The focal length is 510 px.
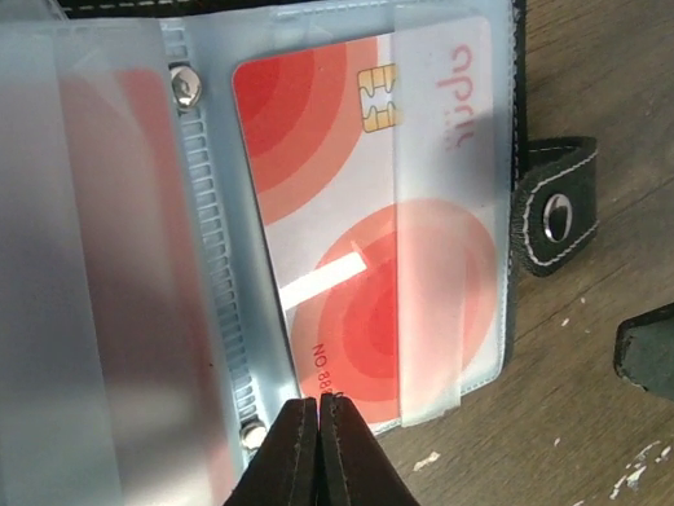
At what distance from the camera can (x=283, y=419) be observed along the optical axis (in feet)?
0.266

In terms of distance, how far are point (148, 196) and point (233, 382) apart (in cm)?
4.1

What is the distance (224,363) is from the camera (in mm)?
93

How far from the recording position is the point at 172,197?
0.251 ft

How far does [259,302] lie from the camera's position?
96 millimetres

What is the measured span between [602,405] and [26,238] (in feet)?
0.643

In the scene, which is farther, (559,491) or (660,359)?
(559,491)

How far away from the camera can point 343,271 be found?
10.2 cm

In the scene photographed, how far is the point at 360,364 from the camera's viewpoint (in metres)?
0.112

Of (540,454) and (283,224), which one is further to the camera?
(540,454)

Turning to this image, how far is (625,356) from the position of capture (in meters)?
0.129

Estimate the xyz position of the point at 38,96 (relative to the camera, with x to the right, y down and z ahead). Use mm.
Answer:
(-37, -20, 61)

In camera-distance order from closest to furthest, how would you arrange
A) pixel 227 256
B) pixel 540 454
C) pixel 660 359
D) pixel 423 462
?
pixel 227 256 < pixel 660 359 < pixel 423 462 < pixel 540 454

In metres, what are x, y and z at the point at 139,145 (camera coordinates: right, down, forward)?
(-0.028, -0.015, 0.070)

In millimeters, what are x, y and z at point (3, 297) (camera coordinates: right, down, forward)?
(-44, 6, 65)

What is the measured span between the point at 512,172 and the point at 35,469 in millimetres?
109

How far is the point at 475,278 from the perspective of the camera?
0.397 ft

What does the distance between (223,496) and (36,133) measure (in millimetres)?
70

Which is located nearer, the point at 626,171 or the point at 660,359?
the point at 660,359

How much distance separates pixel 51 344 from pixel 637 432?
0.224m

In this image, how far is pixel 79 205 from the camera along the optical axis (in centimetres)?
6.7

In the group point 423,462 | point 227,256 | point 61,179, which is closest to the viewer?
point 61,179

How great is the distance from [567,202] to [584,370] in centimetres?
9.6
